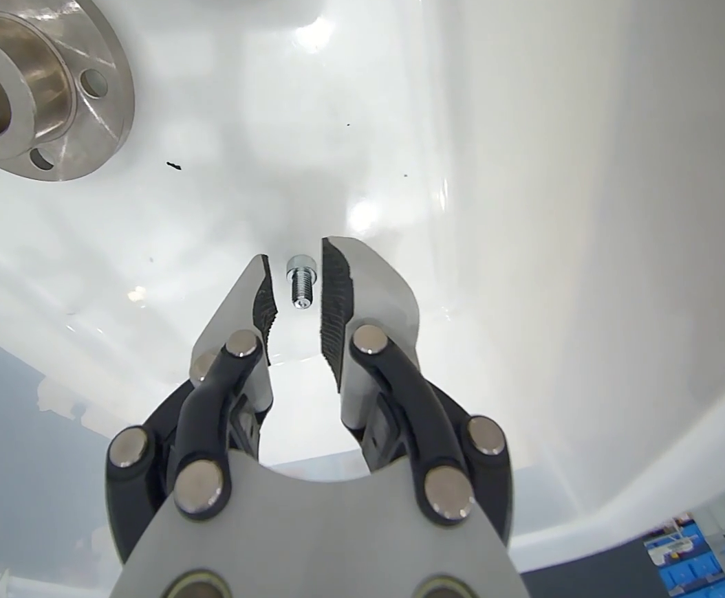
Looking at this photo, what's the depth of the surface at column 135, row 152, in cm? The depth is 9.2 cm.
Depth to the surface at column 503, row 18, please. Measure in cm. Roughly 8.4 cm.
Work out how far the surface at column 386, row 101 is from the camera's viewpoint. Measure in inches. Approximately 3.7 in.
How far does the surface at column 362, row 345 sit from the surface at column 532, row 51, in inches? Around 3.9 in.
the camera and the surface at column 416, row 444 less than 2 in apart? No
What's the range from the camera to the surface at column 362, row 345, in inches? Roughly 3.4 in from the viewpoint.
